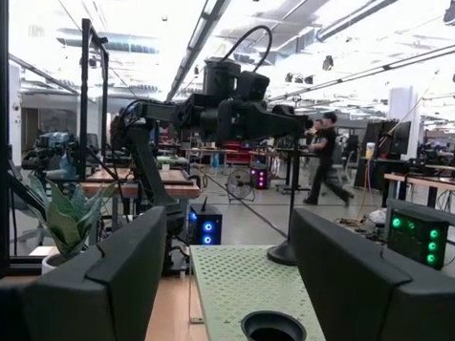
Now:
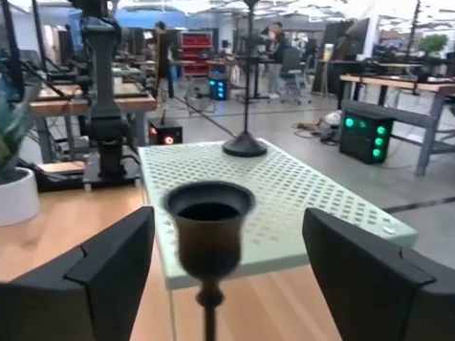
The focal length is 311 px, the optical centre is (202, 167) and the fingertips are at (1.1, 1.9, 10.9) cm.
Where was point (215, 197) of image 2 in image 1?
[275, 324]
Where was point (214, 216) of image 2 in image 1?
[274, 340]
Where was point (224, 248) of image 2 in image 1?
out of view
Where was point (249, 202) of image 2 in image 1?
[302, 334]
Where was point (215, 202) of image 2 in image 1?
[274, 328]
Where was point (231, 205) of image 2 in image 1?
[288, 333]
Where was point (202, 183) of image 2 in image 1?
[265, 312]
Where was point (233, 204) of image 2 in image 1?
[290, 333]
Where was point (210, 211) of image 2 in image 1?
[271, 336]
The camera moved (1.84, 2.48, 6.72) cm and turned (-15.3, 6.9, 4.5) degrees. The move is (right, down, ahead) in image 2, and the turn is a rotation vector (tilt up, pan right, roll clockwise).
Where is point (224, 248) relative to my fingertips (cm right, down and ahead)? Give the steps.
Same point in image 1: out of view, so can't triangulate
Depth by eye ~ 10.2 cm
Right of the camera = (x - centre x) * depth / focal length = (224 - 202) * 10.2 / 311 = 0.7 cm
Down from the camera = (y - centre y) * depth / focal length = (248 - 167) * 10.2 / 311 = 2.7 cm
Offset = (right, down, depth) - fingertips = (0.7, 2.7, 10.2) - (1.1, 1.9, 10.9) = (-0.4, 0.8, -0.7) cm
Would closing now pinch that exact spot? yes
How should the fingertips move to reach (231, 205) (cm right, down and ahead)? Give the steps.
Same point in image 1: (288, 333)
Lens distortion: small, but the shift is too small to rely on once the turn is undone
Depth by eye ~ 11.2 cm
Right of the camera = (x - centre x) * depth / focal length = (231 - 202) * 11.2 / 311 = 1.0 cm
Down from the camera = (y - centre y) * depth / focal length = (205 - 167) * 11.2 / 311 = 1.4 cm
Offset = (right, down, depth) - fingertips = (1.0, 1.4, 11.2) - (1.1, 1.9, 10.9) = (-0.1, -0.5, 0.3) cm
Would closing now pinch that exact spot? yes
